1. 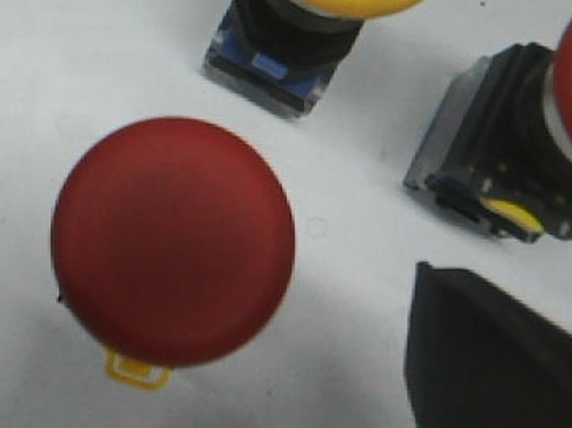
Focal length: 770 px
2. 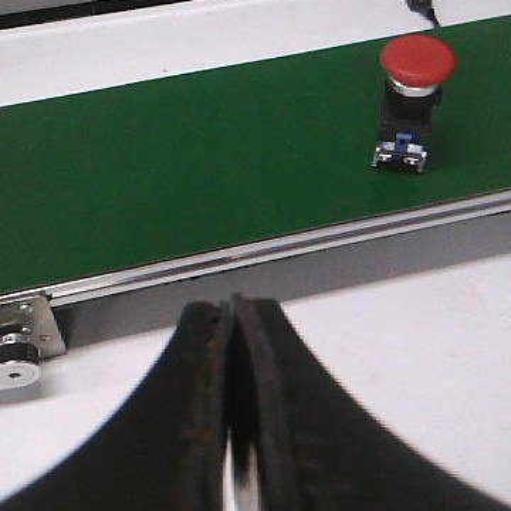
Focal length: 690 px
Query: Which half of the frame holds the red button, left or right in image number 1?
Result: left
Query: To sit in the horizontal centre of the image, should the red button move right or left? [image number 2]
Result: left
